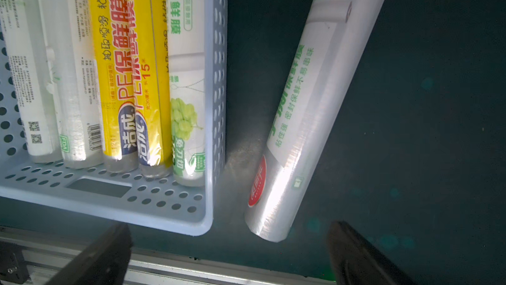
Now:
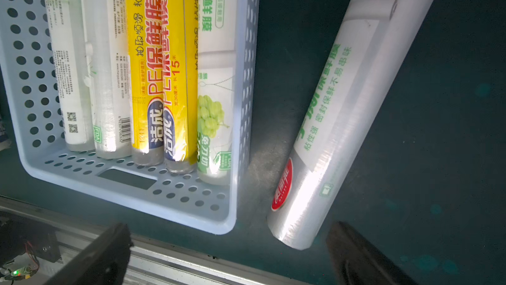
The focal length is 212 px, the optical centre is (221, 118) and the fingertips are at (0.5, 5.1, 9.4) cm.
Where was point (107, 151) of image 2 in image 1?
[76, 161]
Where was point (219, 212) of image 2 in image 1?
[197, 213]
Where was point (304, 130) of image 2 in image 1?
[275, 127]
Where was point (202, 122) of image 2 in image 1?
[176, 125]
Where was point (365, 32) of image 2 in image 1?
[325, 34]
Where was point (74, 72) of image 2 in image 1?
[34, 79]
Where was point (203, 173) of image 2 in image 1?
[179, 176]
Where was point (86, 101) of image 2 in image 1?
[49, 109]
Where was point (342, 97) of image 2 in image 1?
[307, 95]
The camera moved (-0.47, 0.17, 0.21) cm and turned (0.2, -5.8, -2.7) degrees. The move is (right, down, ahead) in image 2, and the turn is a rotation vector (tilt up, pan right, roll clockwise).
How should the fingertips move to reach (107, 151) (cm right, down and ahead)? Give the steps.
Match in image 1: (76, 161)
Lens distortion: small
Without the rotation = (76, 161) rotated by (-0.2, 5.8, 2.7) degrees = (104, 153)
Parallax in x = 104 - 107 = -3 px, too small to triangulate
Depth by eye ~ 23.9 cm
Right of the camera ~ -13.0 cm
Down from the camera ~ 3.5 cm
Offset = (right, down, depth) - fingertips = (-13.0, 3.5, 23.9) - (0.5, 5.1, 9.4) = (-13.5, -1.6, 14.5) cm
Would the fingertips close on that exact spot? no
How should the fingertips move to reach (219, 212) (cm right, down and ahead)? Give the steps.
Match in image 1: (197, 213)
Lens distortion: small
Without the rotation = (197, 213) rotated by (-0.2, 5.8, 2.7) degrees = (214, 212)
Parallax in x = 214 - 219 = -5 px, too small to triangulate
Depth by eye ~ 17.8 cm
Right of the camera ~ -0.1 cm
Down from the camera ~ 7.4 cm
Offset = (right, down, depth) - fingertips = (-0.1, 7.4, 17.8) - (0.5, 5.1, 9.4) = (-0.6, 2.3, 8.4) cm
Would the fingertips close on that exact spot? no
